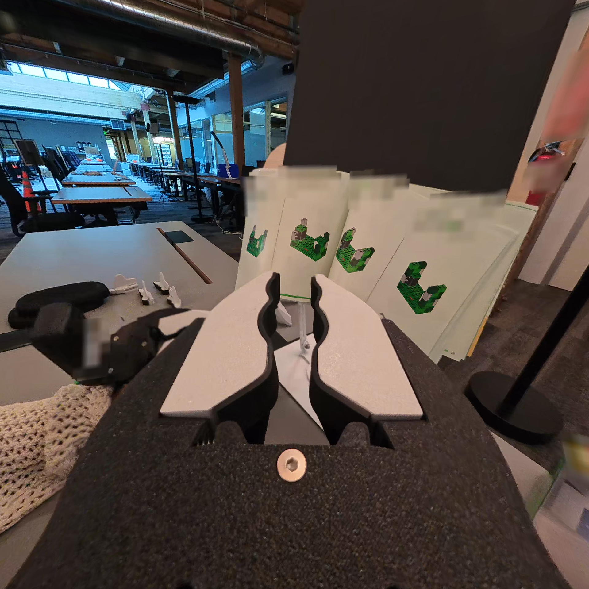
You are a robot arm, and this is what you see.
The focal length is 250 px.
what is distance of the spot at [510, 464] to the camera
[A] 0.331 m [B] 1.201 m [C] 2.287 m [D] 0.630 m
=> A
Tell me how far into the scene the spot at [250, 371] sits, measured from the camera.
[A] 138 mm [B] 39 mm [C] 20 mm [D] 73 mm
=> D
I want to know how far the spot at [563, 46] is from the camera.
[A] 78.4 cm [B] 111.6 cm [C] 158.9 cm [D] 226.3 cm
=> D
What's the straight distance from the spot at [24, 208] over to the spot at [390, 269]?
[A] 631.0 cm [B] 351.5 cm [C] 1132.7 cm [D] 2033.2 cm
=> B
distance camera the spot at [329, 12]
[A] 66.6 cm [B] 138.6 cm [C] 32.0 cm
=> C
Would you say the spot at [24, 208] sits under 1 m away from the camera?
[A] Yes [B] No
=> B
